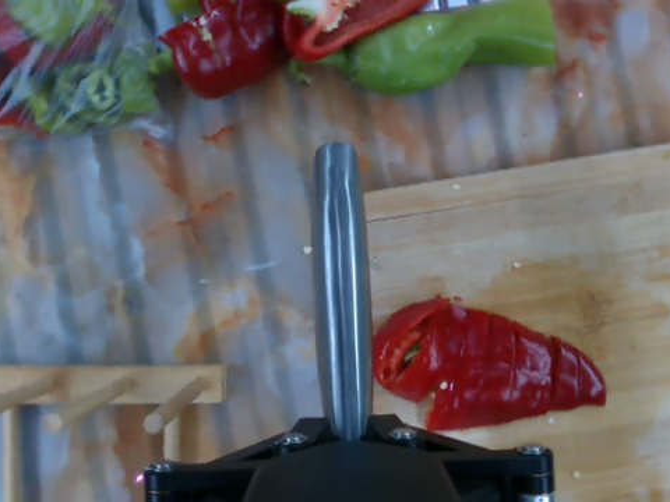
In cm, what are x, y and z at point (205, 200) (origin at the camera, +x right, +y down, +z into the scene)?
(-8.0, -3.2, 39.4)

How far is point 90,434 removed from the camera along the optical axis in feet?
1.279

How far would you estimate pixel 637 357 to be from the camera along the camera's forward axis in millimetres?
366

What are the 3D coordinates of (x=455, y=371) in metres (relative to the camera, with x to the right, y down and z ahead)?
(0.068, 0.068, 0.355)

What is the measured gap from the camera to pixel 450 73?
1.217 feet

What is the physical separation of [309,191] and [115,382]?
0.528 feet

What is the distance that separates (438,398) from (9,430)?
25.8 cm

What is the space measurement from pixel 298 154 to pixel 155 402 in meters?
0.172

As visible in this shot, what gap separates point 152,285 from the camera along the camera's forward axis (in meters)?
0.393

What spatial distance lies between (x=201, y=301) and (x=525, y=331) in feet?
0.641

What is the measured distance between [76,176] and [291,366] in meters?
0.177

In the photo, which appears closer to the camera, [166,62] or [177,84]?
[166,62]

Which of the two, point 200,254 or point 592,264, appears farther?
point 200,254

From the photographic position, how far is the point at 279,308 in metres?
0.390

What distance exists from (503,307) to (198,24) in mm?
235

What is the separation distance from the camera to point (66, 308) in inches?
15.51

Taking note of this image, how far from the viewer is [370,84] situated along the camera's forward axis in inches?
14.79

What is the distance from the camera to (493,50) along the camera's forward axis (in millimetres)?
369

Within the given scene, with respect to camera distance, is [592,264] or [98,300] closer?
[592,264]

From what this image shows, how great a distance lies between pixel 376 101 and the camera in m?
0.393

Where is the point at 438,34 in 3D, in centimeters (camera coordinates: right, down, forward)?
(6.0, -12.6, 36.6)
